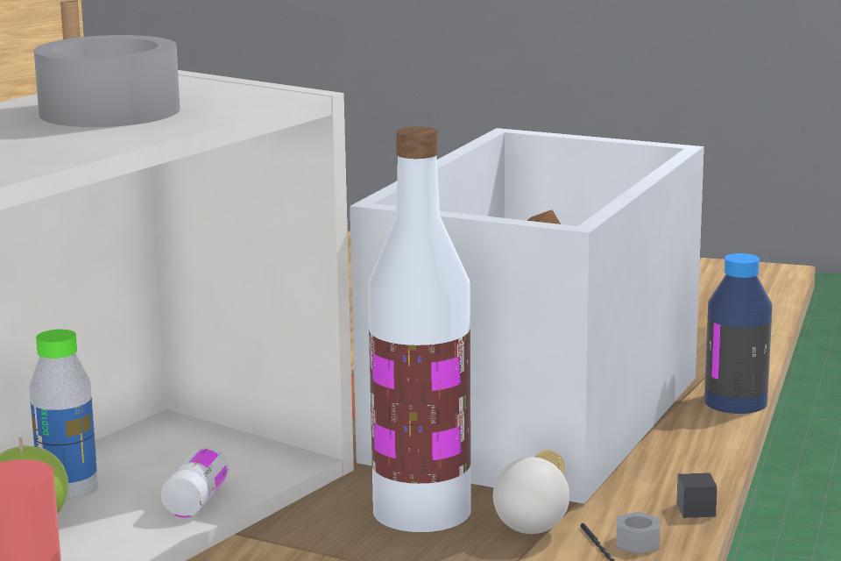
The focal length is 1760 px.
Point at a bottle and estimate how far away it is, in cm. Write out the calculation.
Position in the image: (738, 339)
Edges: (735, 413), (742, 254)
Size in pixels = sqrt((742 - 735)^2 + (413 - 254)^2) = 159 px
True size ≈ 14.1 cm
Distance from the camera = focal length * true size / size in pixels = 1760 * 14.1 / 159 = 156.1 cm
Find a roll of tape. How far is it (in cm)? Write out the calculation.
Position in the image: (107, 81)
Edges: (36, 85), (178, 77)
Size in pixels = sqrt((178 - 36)^2 + (85 - 77)^2) = 142 px
True size ≈ 10.1 cm
Distance from the camera = focal length * true size / size in pixels = 1760 * 10.1 / 142 = 125.2 cm
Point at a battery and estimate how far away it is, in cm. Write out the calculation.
Position in the image: (194, 482)
Edges: (179, 468), (211, 495)
Size in pixels = sqrt((211 - 179)^2 + (495 - 468)^2) = 42 px
True size ≈ 3.2 cm
Distance from the camera = focal length * true size / size in pixels = 1760 * 3.2 / 42 = 134.1 cm
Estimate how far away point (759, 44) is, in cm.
393.5
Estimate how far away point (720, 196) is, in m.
4.056
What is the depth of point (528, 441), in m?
1.384
